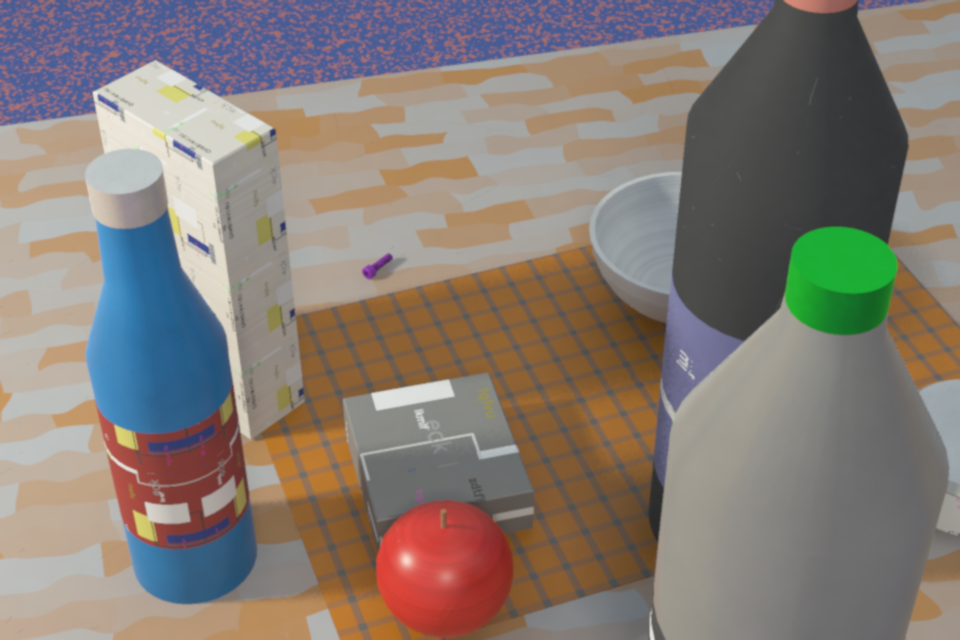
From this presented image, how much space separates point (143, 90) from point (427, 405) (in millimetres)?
209

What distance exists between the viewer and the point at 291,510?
0.803 meters

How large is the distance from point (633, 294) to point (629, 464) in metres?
0.099

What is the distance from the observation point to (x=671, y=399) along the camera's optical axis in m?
0.723

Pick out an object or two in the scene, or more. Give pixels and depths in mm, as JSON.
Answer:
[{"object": "box", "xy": [437, 452], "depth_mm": 794}]

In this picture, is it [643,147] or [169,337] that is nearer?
[169,337]

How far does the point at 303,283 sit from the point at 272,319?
0.131 meters

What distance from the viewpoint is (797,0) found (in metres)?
0.592

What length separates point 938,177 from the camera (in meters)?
1.010

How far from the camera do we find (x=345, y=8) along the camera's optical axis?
8.754 ft

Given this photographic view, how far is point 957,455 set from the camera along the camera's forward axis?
2.564 feet

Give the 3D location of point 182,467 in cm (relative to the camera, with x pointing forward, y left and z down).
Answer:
(70.0, 12.9, 6.4)

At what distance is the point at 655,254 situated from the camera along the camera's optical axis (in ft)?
3.093

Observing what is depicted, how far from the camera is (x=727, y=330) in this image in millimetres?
667

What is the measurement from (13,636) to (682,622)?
357 mm

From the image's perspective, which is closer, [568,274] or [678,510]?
[678,510]

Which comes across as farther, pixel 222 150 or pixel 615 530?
pixel 615 530

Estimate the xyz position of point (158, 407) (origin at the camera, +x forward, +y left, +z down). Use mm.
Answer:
(674, 135, 37)
